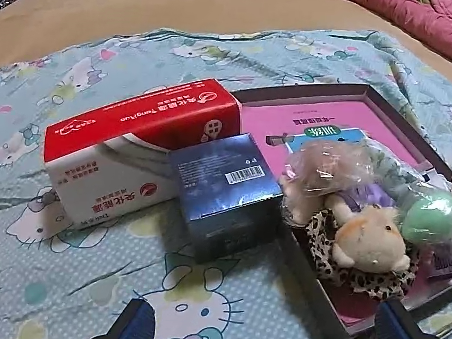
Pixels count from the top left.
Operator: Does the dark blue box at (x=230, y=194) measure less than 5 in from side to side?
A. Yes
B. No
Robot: A
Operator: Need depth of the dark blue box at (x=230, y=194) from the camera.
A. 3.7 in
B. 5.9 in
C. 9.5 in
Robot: C
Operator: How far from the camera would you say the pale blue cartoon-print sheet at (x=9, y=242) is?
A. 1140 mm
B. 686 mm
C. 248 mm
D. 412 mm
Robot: C
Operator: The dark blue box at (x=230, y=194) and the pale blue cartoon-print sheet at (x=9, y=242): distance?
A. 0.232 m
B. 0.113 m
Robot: A
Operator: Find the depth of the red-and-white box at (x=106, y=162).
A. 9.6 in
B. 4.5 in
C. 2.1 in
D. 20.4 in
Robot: A
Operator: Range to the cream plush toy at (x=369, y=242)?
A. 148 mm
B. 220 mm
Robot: B
